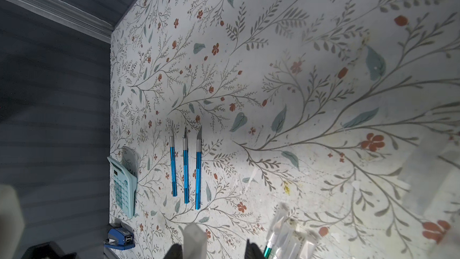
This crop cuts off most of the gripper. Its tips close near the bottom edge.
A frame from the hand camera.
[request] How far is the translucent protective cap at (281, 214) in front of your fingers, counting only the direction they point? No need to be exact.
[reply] 10 cm
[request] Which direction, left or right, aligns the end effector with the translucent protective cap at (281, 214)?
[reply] right
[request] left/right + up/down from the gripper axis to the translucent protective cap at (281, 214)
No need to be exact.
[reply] 8 cm right, then 7 cm down
